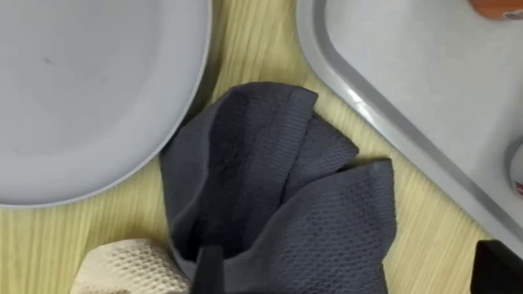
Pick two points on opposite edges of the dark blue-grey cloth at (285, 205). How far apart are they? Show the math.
Real size ≈ 16.1 cm
Endpoints: (165, 205), (393, 205)
Size in the image = 393 - 165 = 228 px
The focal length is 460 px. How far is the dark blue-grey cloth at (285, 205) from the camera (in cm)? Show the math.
Depth = focal length * real size / size in the image = 460 * 16.1 / 228 = 32.5 cm
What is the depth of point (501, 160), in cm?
33.9
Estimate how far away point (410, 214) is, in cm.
35.5
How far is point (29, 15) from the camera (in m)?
0.290
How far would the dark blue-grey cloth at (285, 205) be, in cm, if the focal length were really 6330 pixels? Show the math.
Depth = focal length * real size / size in the image = 6330 * 16.1 / 228 = 447.0 cm
